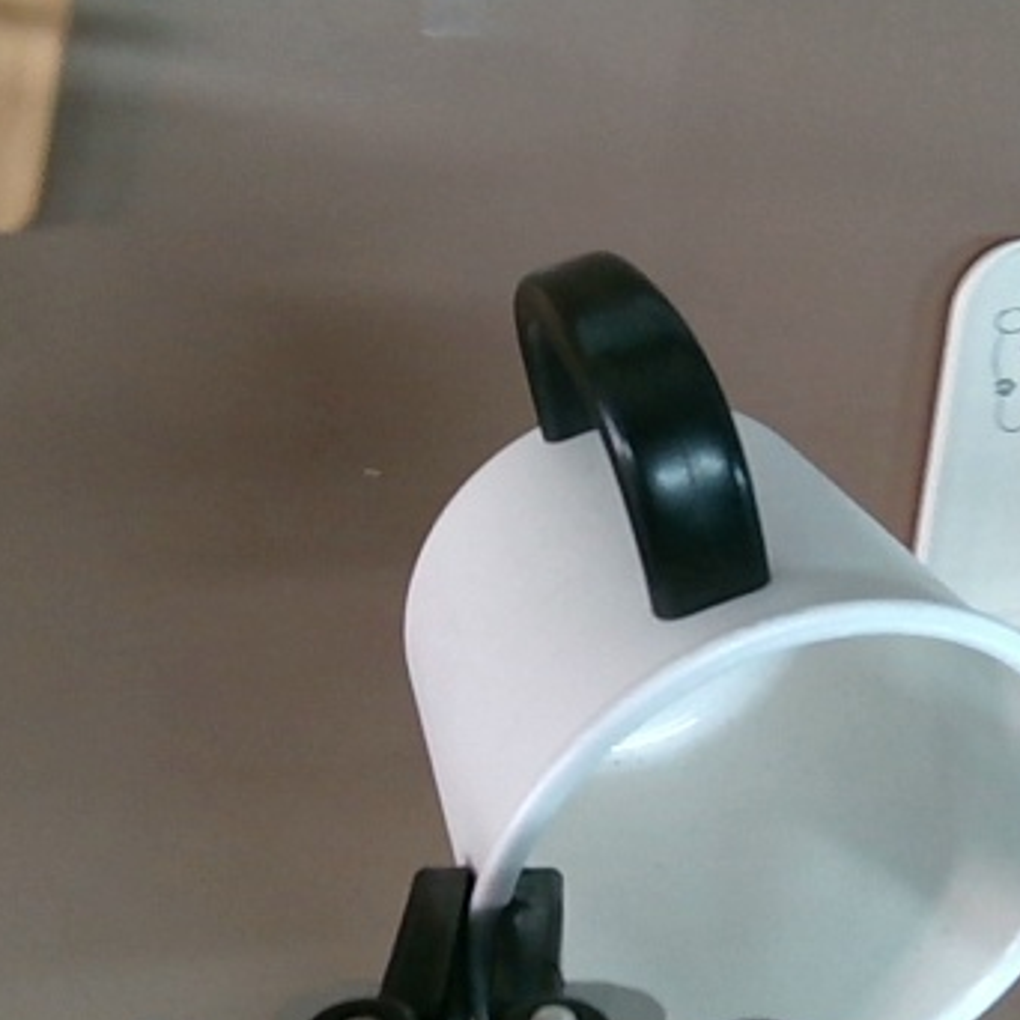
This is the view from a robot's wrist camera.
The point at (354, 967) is 0.0 cm above the tabletop.
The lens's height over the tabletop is 45.8 cm.
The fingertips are 33.6 cm off the tabletop.
